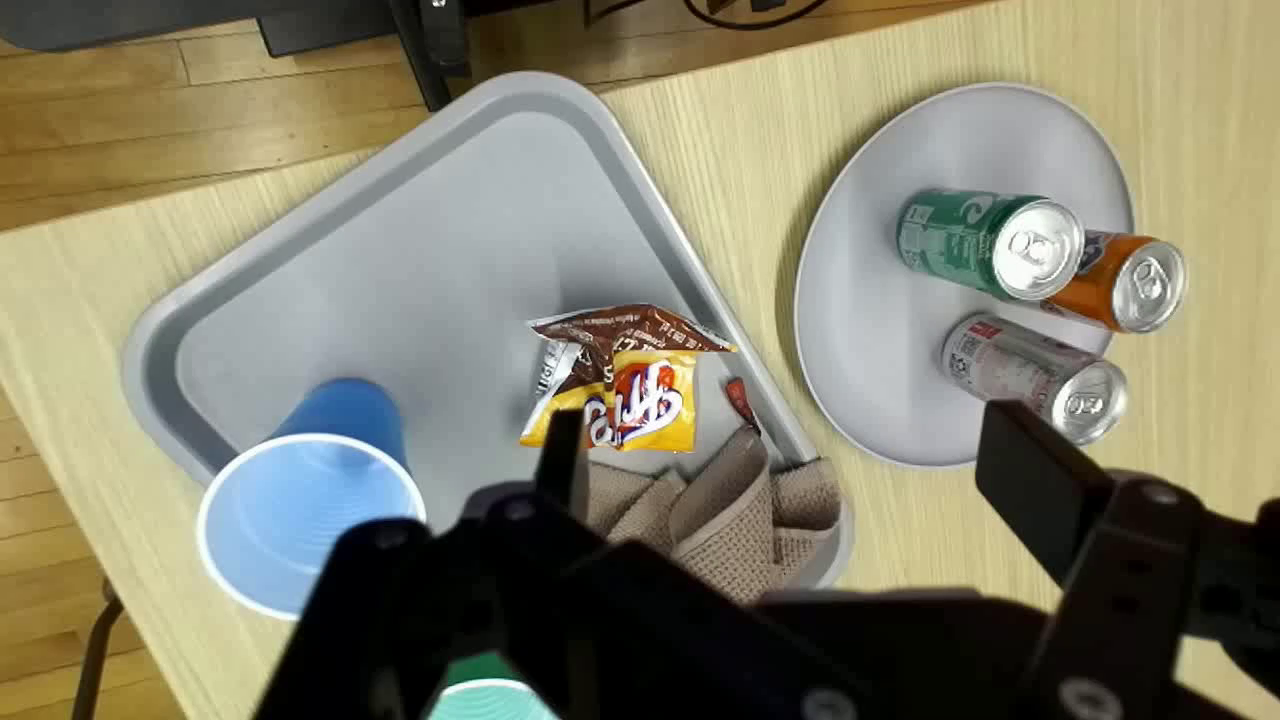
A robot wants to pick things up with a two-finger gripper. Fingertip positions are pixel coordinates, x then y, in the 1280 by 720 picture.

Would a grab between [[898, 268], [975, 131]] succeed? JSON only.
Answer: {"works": false, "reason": "misses"}

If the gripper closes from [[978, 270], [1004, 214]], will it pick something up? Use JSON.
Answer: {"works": false, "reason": "too_narrow"}

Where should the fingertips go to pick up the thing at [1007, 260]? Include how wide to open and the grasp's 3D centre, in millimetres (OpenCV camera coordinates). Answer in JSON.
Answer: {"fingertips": [[979, 312], [1020, 175]], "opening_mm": 79, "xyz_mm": [202, -61, 419]}

